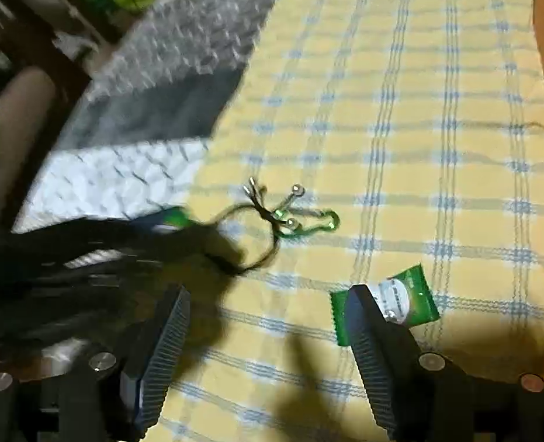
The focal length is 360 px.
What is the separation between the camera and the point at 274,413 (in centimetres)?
18.1

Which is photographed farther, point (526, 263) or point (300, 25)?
point (300, 25)

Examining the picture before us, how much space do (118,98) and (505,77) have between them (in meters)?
0.465

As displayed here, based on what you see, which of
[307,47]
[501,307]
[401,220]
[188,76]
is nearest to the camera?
[501,307]

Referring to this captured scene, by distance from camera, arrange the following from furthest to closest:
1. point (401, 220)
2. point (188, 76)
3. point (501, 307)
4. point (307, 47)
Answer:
1. point (188, 76)
2. point (307, 47)
3. point (401, 220)
4. point (501, 307)

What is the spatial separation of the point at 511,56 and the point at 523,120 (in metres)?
0.057

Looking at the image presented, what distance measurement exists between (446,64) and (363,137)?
83 mm

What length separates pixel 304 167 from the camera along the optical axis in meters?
0.239

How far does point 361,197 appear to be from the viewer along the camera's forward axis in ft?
0.689

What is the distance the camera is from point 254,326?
21.1 cm

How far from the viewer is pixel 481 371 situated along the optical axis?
0.457 ft

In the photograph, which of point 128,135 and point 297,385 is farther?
point 128,135

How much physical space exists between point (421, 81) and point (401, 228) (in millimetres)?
108

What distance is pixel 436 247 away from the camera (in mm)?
175

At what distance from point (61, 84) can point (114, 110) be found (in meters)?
0.632

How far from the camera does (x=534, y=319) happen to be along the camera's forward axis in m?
0.134

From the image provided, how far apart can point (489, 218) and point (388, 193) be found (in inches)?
2.39

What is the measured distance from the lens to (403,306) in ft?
0.567

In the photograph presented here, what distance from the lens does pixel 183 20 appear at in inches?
18.52

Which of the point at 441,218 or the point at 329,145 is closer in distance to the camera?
the point at 441,218

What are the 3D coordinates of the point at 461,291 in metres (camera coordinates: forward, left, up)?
(0.160, -0.094, -0.036)

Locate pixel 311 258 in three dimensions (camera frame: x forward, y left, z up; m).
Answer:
(0.210, -0.023, -0.022)

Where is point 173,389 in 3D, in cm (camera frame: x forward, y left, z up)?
(21.9, 6.5, -11.4)
